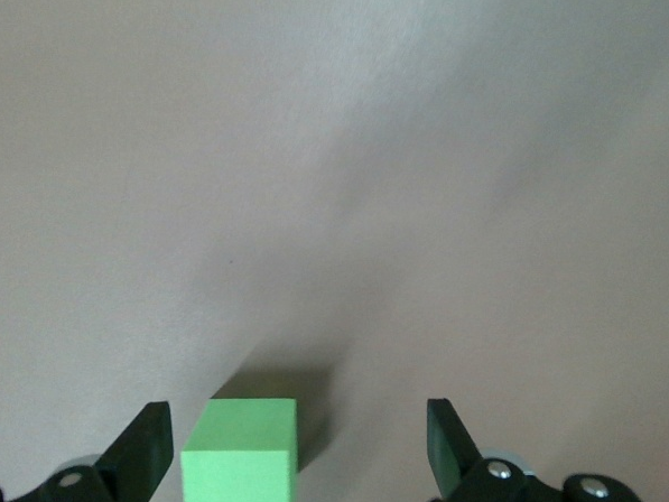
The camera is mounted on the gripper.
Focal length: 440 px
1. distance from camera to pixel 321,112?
roughly 10.4 in
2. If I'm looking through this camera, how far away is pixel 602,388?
roughly 11.8 in
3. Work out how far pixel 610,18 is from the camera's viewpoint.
roughly 10.2 in
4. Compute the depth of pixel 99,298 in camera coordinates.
roughly 11.1 in
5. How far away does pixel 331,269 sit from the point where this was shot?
roughly 11.1 in
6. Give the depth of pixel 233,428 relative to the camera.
roughly 10.2 in
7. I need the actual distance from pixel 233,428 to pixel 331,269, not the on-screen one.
roughly 4.5 in
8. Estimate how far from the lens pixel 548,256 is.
roughly 11.2 in
